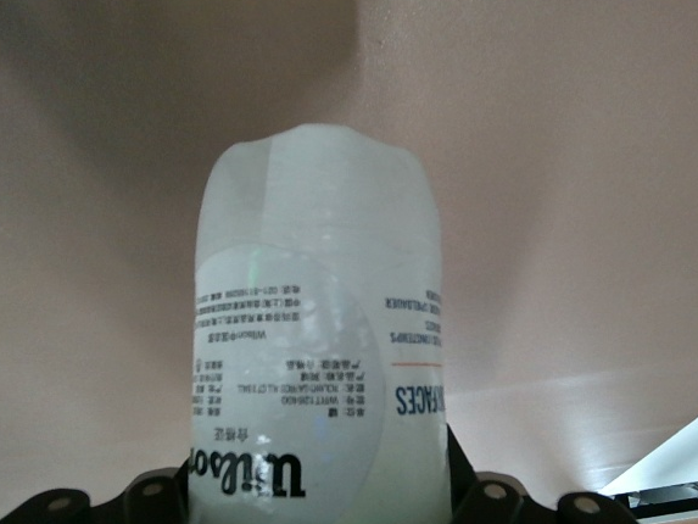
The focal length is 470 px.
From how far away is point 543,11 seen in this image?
18.0 cm

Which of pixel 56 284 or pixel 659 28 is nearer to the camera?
pixel 659 28

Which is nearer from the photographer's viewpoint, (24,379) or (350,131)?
(350,131)

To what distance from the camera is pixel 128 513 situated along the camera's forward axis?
0.333 feet

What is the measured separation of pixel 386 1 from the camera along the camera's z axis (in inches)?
6.77

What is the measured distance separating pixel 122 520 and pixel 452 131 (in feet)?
0.63

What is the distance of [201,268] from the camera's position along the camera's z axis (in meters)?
0.12

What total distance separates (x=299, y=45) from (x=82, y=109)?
3.55 inches

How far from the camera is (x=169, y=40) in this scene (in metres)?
0.17

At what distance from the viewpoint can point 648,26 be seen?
188 millimetres

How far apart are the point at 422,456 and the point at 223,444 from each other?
45mm

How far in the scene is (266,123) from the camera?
20.6 cm

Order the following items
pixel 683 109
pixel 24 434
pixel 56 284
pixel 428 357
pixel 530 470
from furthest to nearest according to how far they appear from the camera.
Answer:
pixel 530 470 > pixel 24 434 > pixel 56 284 > pixel 683 109 > pixel 428 357

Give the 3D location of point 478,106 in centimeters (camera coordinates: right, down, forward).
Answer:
(5.7, -6.9, 21.0)

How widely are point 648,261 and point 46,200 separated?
361 mm

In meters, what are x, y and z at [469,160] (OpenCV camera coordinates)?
(0.059, -0.050, 0.232)

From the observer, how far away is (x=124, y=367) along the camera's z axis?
348 mm
